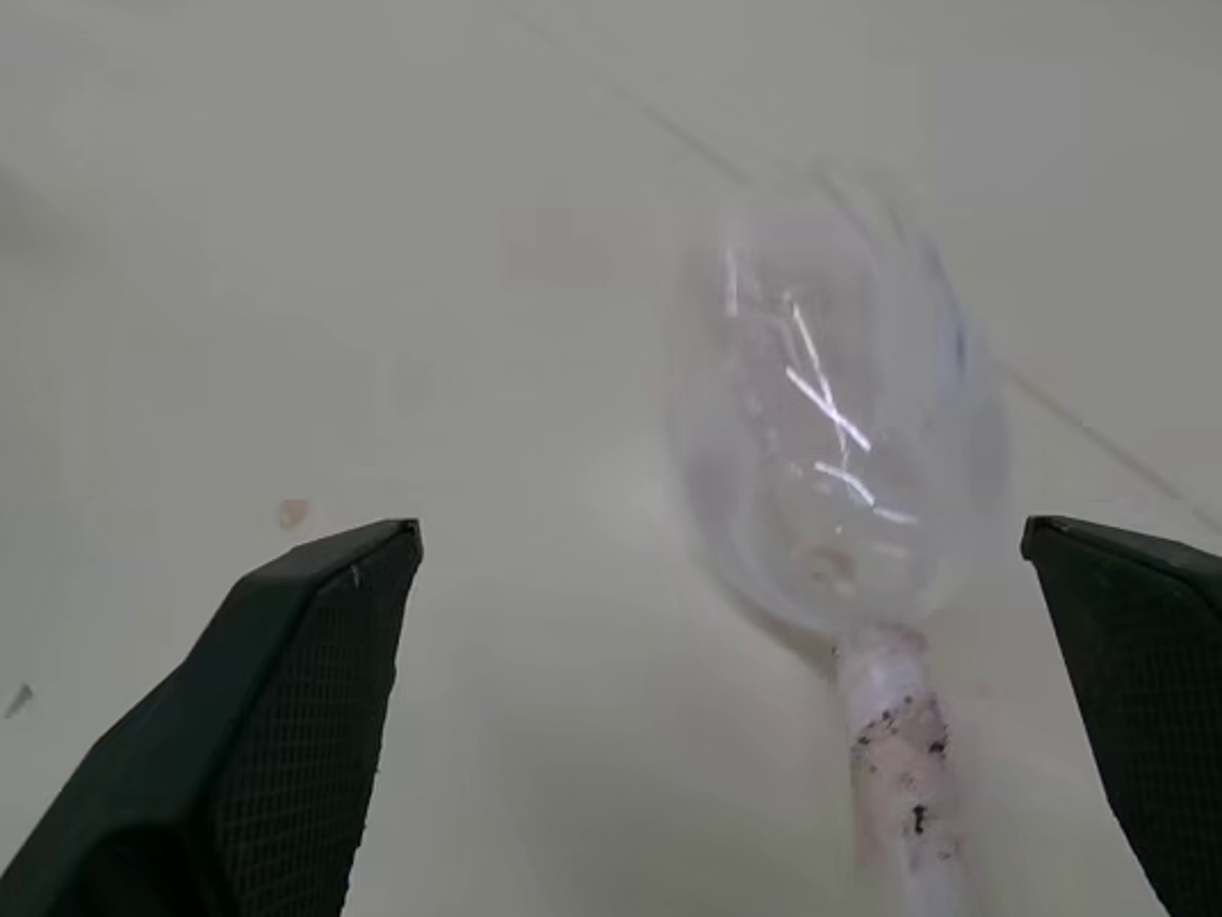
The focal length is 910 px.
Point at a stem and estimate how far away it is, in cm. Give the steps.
Position in the image: (908, 792)
Edges: (855, 829), (956, 812)
Span in pixels = √((956 − 855)² + (829 − 812)²) = 102 px
Physical span ≈ 1.5 cm
Depth = focal length × physical span / span in pixels = 910 × 1.5 / 102 = 13.4 cm
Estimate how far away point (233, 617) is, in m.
0.072
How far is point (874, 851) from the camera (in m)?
0.135
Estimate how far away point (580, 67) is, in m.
0.309
